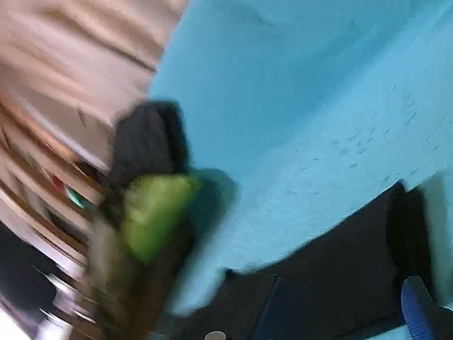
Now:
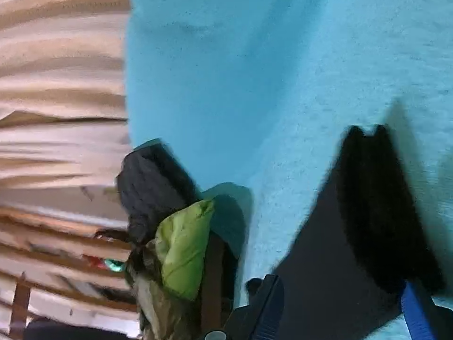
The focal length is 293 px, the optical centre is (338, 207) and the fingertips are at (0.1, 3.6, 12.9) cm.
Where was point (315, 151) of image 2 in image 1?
[335, 182]
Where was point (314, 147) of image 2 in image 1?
[335, 178]
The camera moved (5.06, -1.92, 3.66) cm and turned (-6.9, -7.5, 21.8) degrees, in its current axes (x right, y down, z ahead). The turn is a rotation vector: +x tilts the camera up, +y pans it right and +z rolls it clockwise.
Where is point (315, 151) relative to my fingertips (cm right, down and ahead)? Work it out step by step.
In image 1: (335, 182)
Lens distortion: small
Without the rotation = (335, 182) rotated by (6.9, 7.5, -21.8) degrees = (357, 142)
Parallax in x = 357 − 315 = 42 px
Pixels from centre = 357 − 338 = 19 px
Depth = (focal length × move right − pixels from centre × move ahead) / parallax = (293 × 5.06 − 19 × 3.66) / 42 = (1482.58 − 69.54) / 42 = 1413.04 / 42 = 33.6 cm
Right of the camera = (x − centre x) × depth / focal length = (315 − 338) × 33.6 / 293 = -2.6 cm
Down from the camera = (y − centre y) × depth / focal length = (151 − 207) × 33.6 / 293 = -6.4 cm
Offset = (right, down, depth) − fingertips = (-2.6, -6.4, 33.6) − (0.1, 3.6, 12.9) = (-2.7, -10.0, 20.7) cm
Between the fingers? no
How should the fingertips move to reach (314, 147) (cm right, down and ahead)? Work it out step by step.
In image 1: (335, 178)
Lens distortion: small
Without the rotation = (335, 178) rotated by (6.9, 7.5, -21.8) degrees = (355, 138)
Parallax in x = 355 − 314 = 41 px
Pixels from centre = 355 − 338 = 17 px
Depth = (focal length × move right − pixels from centre × move ahead) / parallax = (293 × 5.06 − 17 × 3.66) / 41 = (1482.58 − 62.22) / 41 = 1420.36 / 41 = 34.6 cm
Right of the camera = (x − centre x) × depth / focal length = (314 − 338) × 34.6 / 293 = -2.8 cm
Down from the camera = (y − centre y) × depth / focal length = (147 − 207) × 34.6 / 293 = -7.1 cm
Offset = (right, down, depth) − fingertips = (-2.8, -7.1, 34.6) − (0.1, 3.6, 12.9) = (-2.9, -10.7, 21.7) cm
Between the fingers? no
